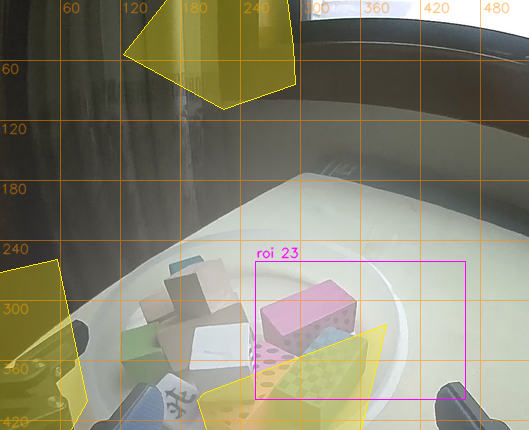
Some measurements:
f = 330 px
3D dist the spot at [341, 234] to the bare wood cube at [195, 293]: 8 inches
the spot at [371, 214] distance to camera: 15 inches
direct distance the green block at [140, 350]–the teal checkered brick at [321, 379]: 5 inches
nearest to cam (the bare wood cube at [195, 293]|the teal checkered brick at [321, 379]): the teal checkered brick
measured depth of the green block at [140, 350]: 7 inches
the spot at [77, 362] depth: 8 inches
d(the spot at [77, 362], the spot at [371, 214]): 14 inches
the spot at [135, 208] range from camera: 29 inches
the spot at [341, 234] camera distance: 14 inches
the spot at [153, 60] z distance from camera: 24 inches
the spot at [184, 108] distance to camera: 25 inches
